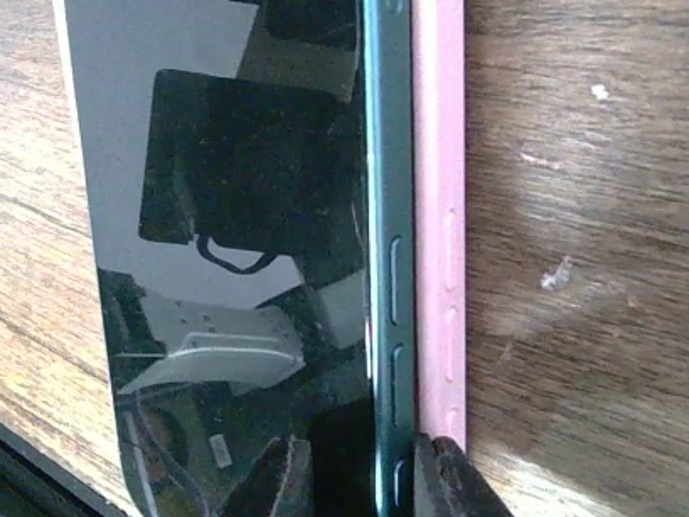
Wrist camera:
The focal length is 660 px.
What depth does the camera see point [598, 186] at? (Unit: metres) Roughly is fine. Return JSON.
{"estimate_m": 0.08}
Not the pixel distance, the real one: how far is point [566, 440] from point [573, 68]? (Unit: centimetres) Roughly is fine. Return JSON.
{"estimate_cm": 5}
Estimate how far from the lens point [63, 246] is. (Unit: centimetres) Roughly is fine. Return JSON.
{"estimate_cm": 16}
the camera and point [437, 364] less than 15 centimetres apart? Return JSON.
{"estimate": true}
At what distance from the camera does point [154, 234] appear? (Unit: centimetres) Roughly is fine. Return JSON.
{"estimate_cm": 11}
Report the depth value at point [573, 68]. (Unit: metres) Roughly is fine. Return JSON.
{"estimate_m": 0.08}
